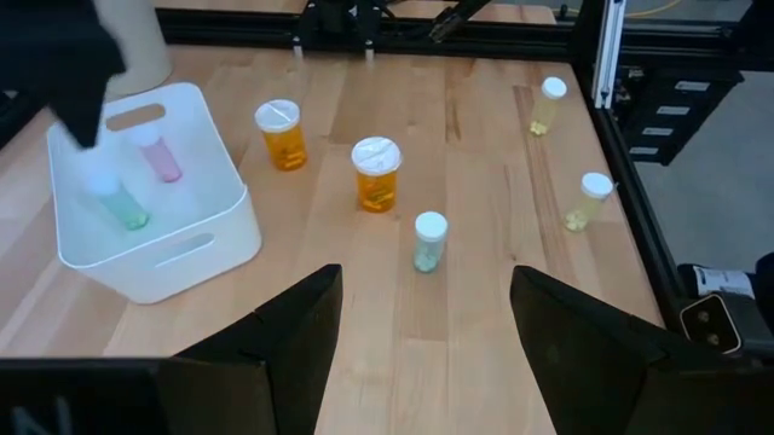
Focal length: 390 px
1. Gust hitting the pale green bottle near (x=117, y=201) on its centre-facing side: would it move left or right in the photo? Return JSON.
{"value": "left"}
2. Suppose the pink bottle near (x=157, y=156) was the goal and the gripper had been traveling to the left as the camera sees it. Has it overshot or stopped short? Return JSON.
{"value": "stopped short"}
3. Suppose the pink bottle near (x=157, y=156) gets nudged to the left in the picture; would it end up more centred? Return JSON.
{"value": "no"}
